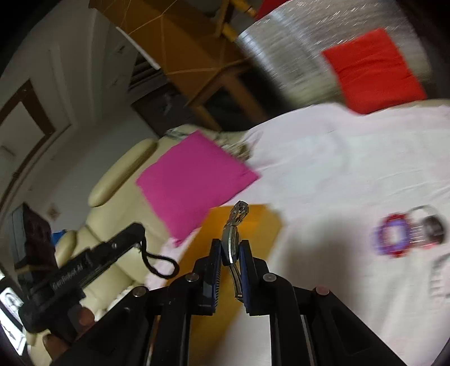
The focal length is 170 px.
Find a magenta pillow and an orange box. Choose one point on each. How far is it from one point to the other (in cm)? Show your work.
Magenta pillow: pixel (196, 177), depth ~ 60.4 cm
Orange box: pixel (261, 225), depth ~ 28.1 cm
Difference across the image ~ 20.7 cm
Depth difference = 60.4 - 28.1 = 32.3 cm
Total distance = sqrt(difference across the image**2 + depth difference**2) = sqrt(20.7**2 + 32.3**2) = 38.4 cm
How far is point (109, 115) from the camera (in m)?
3.321
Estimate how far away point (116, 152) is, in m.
3.513
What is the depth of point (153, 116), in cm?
400.9
